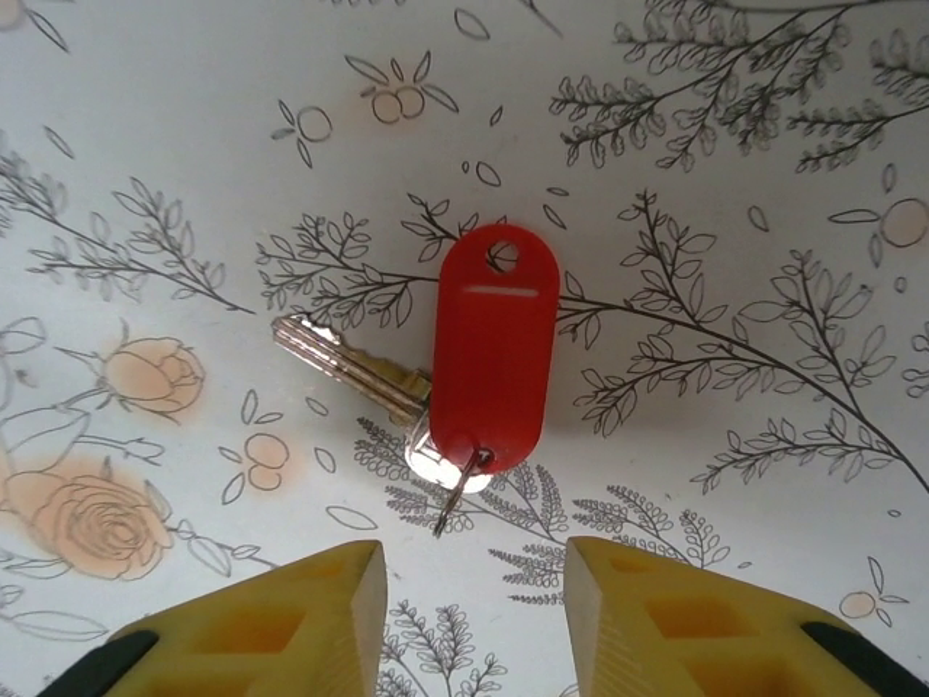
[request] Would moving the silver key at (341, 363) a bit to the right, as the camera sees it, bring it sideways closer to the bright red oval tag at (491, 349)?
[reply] Yes
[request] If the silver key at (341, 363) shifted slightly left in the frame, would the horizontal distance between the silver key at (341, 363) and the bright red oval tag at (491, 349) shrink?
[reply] No
